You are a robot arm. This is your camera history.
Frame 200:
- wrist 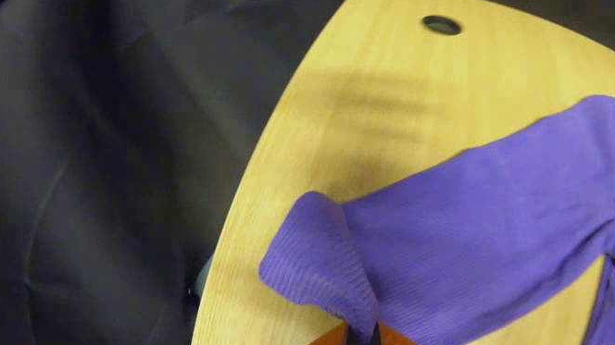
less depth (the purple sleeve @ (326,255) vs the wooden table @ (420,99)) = purple sleeve
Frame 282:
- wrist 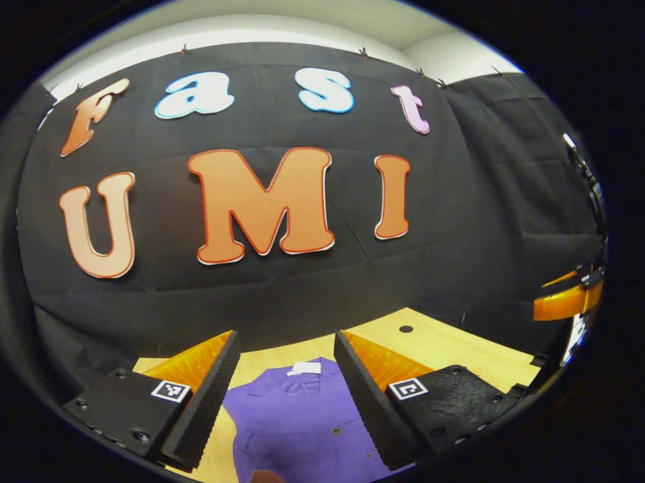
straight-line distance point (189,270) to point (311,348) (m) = 0.50
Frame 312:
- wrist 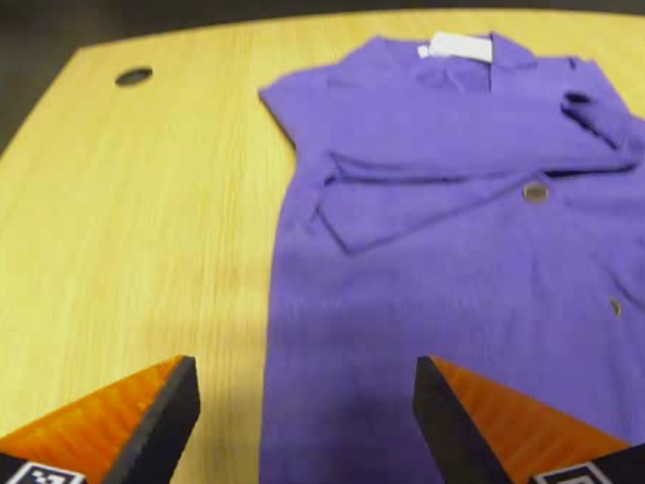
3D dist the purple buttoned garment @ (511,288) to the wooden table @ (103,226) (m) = 0.35
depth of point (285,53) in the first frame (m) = 0.59
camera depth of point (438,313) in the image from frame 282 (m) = 1.01
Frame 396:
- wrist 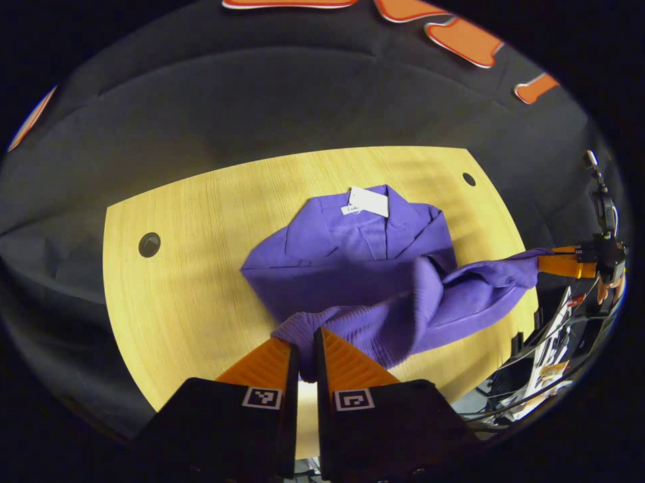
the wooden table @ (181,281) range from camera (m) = 0.33
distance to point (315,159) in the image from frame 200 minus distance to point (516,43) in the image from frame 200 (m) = -0.04
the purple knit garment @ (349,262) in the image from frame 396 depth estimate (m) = 0.39
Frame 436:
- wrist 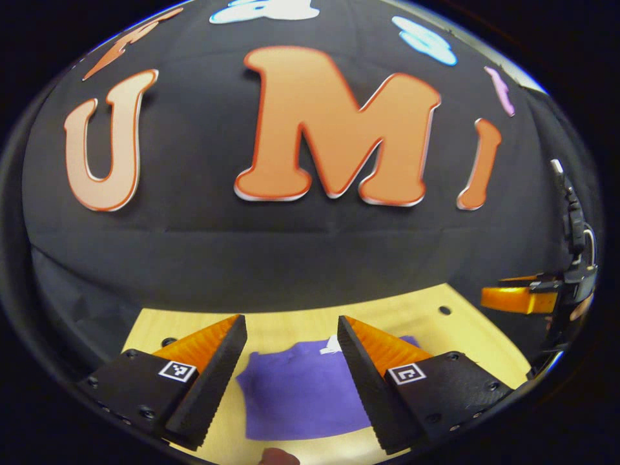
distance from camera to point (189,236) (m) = 0.36
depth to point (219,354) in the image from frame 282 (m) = 0.09
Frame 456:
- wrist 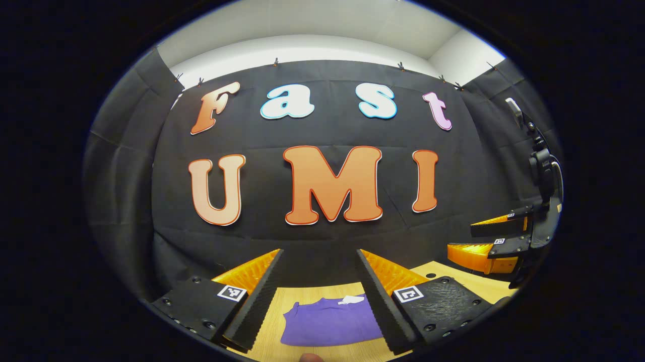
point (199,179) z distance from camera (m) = 0.58
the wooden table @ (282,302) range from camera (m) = 0.51
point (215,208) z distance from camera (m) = 0.58
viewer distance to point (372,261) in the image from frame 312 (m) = 0.36
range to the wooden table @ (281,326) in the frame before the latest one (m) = 0.52
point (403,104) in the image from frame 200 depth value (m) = 0.26
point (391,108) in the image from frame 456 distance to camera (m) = 0.67
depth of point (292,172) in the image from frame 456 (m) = 0.60
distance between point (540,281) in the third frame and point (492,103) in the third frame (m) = 0.27
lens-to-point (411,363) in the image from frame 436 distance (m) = 0.07
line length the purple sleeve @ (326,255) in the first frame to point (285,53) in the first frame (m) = 0.55
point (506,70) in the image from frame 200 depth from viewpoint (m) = 0.26
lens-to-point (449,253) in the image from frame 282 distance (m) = 0.92
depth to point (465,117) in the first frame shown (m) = 0.24
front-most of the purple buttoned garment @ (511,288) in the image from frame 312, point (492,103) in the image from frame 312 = purple buttoned garment @ (511,288) in the image from frame 312
